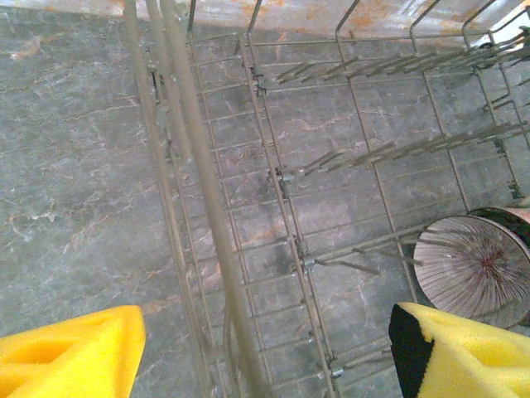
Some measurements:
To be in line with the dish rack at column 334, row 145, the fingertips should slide 0.082m to the right.
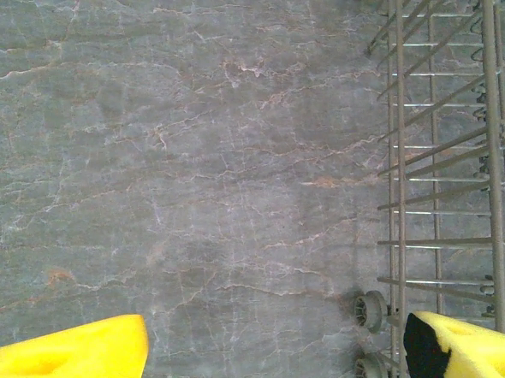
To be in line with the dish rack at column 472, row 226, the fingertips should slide 0.202m to the right.
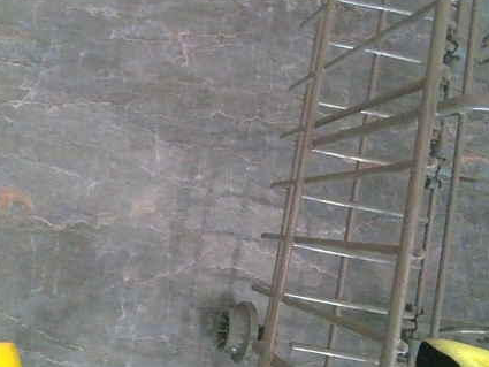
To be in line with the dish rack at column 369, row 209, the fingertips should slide 0.110m to the right.
